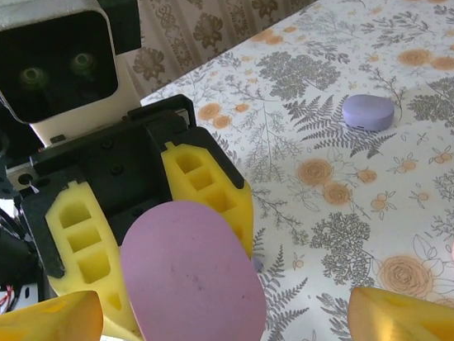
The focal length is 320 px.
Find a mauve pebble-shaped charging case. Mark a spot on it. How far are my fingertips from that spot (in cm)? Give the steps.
Where the fingertips would meet: pixel (225, 305), depth ≈ 9.3 cm
Mauve pebble-shaped charging case: pixel (194, 289), depth ≈ 10.1 cm
Forward = object depth - fingertip depth = 10.1 - 9.3 = 0.8 cm
Right of the fingertips ≈ -1.0 cm
Down from the fingertips ≈ -0.2 cm
Straight-line distance = √(forward² + right² + down²) = √(0.8² + (-1.0)² + (-0.2)²) = 1.3 cm
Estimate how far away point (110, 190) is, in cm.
15.9
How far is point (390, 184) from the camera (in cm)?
33.9
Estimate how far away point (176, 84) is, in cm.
60.9
